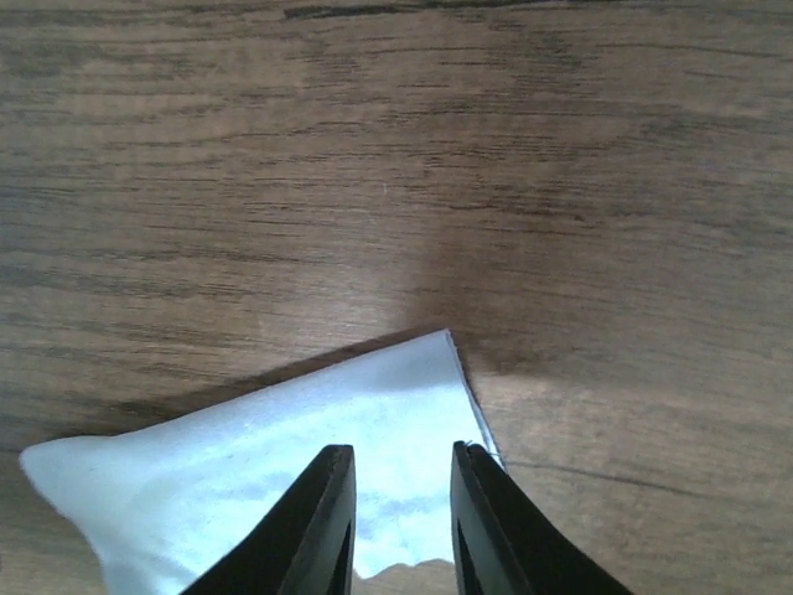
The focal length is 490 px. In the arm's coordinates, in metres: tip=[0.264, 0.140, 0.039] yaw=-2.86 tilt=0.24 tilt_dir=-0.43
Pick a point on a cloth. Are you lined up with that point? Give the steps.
Cloth: pixel (164, 496)
Where the gripper would land: (420, 407)
Error right in the picture ≈ -0.077 m
Error up in the picture ≈ -0.036 m
Picture right, in the arm's axes = (cos(yaw), sin(yaw)) = (cos(-2.86), sin(-2.86)) = (-0.961, -0.278)
Picture up, in the arm's axes = (-sin(yaw), cos(yaw)) = (0.278, -0.961)
Move = error right × picture right + error up × picture up = -0.077 × (-0.961, -0.278) + (-0.036) × (0.278, -0.961) = (0.064, 0.056) m
New position = tip + move = (0.264, 0.140) + (0.064, 0.056) = (0.328, 0.196) m
Distance to move = √(0.064² + 0.056²) = 0.085 m
Lined up (within 0.02 m)? 0.085 ≥ 0.02, so no
